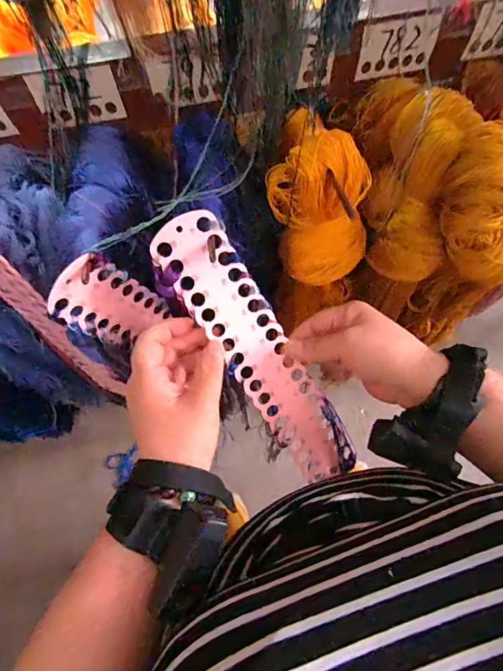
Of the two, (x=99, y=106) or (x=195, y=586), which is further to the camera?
(x=99, y=106)

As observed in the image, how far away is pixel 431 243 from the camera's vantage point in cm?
37.9

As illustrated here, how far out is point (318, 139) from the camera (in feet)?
1.108

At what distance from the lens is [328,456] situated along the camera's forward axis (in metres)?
0.403

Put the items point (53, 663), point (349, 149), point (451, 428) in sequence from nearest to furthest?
point (53, 663)
point (451, 428)
point (349, 149)

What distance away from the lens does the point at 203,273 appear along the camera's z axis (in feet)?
1.080

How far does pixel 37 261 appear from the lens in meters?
0.374

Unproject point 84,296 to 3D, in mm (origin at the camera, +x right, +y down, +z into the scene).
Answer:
(-136, -32, 332)

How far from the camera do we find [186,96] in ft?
1.247

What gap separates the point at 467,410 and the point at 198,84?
0.371 m

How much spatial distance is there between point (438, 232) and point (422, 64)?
0.596ft

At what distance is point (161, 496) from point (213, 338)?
12.6cm

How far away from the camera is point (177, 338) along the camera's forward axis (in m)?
0.345

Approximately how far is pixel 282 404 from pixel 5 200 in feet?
0.997

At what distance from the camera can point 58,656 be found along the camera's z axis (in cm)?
25.5

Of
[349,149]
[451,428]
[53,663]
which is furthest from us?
[349,149]

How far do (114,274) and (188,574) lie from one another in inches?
9.23

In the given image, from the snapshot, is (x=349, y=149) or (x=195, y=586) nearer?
(x=195, y=586)

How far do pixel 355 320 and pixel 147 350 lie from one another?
175 mm

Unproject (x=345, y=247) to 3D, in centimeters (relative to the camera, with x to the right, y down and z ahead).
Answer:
(9.8, -9.2, 41.7)

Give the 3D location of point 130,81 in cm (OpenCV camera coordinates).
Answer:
(-10.9, -22.8, 36.2)

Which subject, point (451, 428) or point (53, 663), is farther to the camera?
point (451, 428)

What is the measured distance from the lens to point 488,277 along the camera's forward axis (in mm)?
368
